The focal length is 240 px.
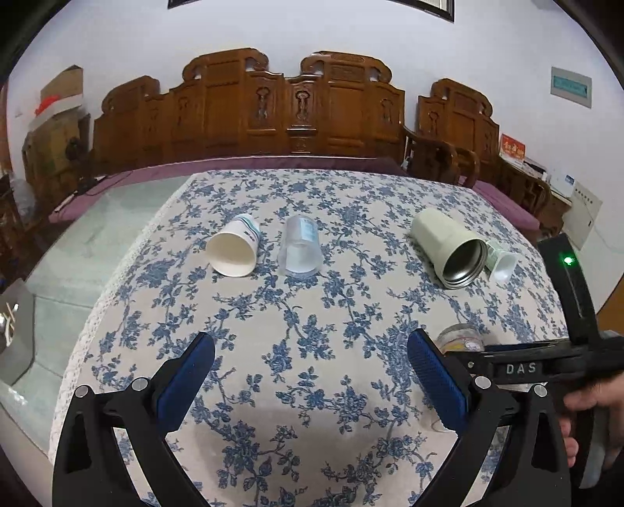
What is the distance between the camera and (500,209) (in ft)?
2.82

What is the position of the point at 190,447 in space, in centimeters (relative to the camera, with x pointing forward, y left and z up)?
(15.0, 11.0, -16.6)

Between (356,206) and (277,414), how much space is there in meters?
0.44

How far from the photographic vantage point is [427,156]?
3.048 feet

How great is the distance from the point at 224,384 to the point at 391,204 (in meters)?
0.51

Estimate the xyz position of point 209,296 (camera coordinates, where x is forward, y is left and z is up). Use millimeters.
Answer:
(292, 133, -41)

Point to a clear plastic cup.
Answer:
[299,249]

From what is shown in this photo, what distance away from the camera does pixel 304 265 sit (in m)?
0.33

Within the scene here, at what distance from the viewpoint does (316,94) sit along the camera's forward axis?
108.2 cm

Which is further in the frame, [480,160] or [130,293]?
[480,160]

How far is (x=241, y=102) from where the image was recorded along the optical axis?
3.523ft

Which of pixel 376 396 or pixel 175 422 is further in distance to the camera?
pixel 376 396

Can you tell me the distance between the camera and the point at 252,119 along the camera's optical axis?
1.13 m

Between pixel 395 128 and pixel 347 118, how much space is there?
0.958 feet

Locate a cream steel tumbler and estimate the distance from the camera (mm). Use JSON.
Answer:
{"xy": [449, 247], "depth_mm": 293}

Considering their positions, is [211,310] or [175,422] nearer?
[175,422]

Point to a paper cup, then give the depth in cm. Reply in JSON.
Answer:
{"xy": [234, 249], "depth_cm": 30.5}

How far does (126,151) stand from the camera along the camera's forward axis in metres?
1.10

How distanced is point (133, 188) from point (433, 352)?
0.87 meters

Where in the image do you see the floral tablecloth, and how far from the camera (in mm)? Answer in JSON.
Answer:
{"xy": [312, 311], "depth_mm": 287}

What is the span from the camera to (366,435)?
0.576 feet
